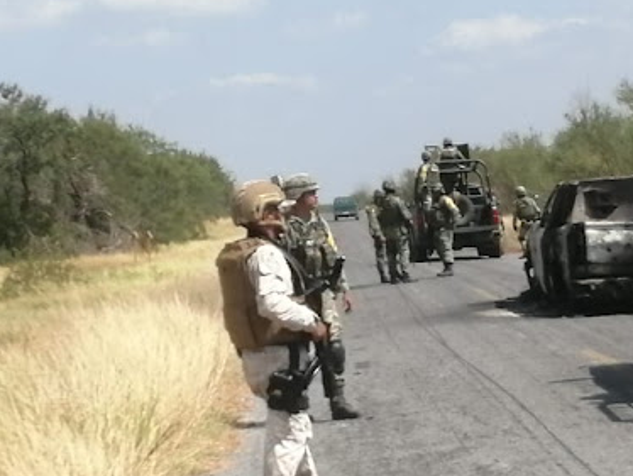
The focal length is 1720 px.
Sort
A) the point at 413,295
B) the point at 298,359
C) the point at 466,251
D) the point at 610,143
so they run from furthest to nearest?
1. the point at 610,143
2. the point at 466,251
3. the point at 413,295
4. the point at 298,359

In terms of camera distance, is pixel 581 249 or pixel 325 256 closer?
pixel 325 256

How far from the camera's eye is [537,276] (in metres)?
22.3

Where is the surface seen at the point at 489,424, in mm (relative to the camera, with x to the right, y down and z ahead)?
(1161, 1246, 11485)

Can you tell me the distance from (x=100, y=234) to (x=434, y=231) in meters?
33.4

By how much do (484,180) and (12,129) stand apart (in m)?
26.2

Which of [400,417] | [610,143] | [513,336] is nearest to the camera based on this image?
[400,417]

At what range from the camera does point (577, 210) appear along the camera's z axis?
67.6 feet

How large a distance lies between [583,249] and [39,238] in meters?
41.6

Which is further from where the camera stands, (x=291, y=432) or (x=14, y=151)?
(x=14, y=151)

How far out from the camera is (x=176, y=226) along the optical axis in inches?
2921

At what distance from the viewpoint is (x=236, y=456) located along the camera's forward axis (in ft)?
36.2

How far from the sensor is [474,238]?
3828 centimetres

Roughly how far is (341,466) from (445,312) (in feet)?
40.5

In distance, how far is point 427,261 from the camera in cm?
3894

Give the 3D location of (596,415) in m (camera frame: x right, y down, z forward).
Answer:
(1.88, 1.19, 11.54)

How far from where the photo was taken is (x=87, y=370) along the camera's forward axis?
12.5m

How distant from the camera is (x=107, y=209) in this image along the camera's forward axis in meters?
66.1

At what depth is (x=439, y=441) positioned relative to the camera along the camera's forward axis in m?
10.9

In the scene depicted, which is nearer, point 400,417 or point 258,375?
point 258,375

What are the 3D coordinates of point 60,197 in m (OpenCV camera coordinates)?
(-9.28, -1.47, 62.13)

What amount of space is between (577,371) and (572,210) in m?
6.58

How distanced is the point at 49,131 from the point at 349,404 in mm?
48902
